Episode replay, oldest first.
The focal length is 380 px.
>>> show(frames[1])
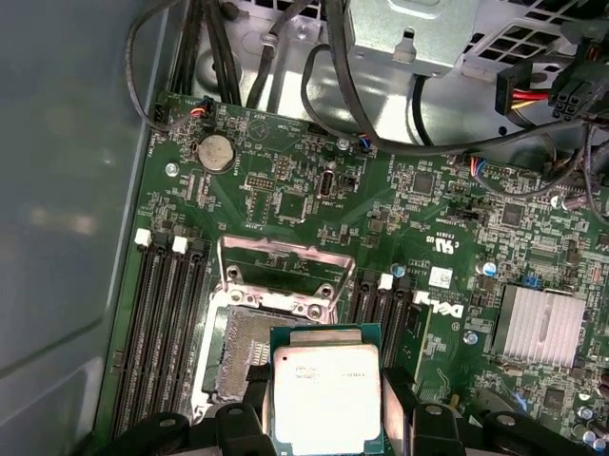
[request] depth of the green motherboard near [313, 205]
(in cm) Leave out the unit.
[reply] 22.3
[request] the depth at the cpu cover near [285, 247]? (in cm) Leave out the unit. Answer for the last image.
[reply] 21.8
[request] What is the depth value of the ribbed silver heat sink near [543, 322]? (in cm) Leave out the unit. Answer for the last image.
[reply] 21.7
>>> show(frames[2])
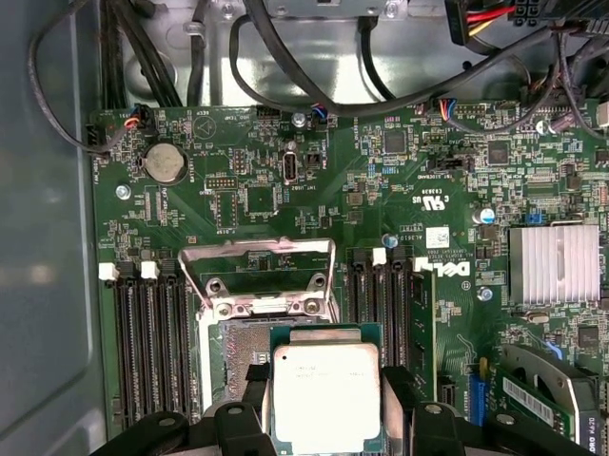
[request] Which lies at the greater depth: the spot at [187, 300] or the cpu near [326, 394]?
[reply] spot at [187, 300]
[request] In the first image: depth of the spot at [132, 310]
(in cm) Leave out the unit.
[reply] 21.7
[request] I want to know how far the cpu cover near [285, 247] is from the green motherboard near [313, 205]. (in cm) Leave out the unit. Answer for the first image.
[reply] 3.0
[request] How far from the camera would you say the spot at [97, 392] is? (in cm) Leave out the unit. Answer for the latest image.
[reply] 19.8
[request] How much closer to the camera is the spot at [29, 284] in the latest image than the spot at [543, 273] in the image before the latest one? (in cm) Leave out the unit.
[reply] 7.9
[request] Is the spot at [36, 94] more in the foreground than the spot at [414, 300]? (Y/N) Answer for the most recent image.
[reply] Y
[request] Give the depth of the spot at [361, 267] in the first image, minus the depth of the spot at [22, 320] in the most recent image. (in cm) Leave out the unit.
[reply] 7.8
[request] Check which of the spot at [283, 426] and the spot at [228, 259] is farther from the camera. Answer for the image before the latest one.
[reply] spot at [228, 259]
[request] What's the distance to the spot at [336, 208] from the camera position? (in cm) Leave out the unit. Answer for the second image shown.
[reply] 20.5
